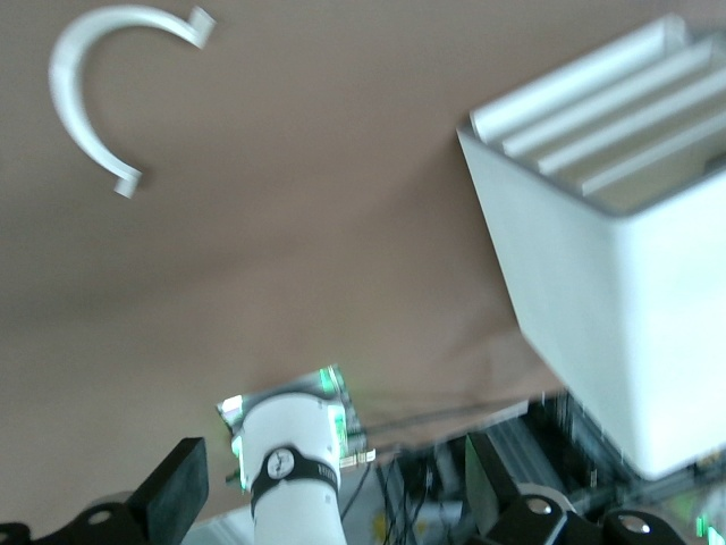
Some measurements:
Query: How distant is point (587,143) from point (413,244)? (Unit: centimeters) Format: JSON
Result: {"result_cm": 23.8}
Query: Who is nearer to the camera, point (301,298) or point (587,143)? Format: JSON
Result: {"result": "point (587,143)"}
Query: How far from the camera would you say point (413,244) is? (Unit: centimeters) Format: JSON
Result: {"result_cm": 59.3}
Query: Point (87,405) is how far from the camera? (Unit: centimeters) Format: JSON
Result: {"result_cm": 60.7}
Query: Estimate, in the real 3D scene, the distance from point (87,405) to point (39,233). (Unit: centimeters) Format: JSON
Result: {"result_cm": 26.3}
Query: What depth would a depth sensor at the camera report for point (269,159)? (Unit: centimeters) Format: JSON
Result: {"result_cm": 49.4}
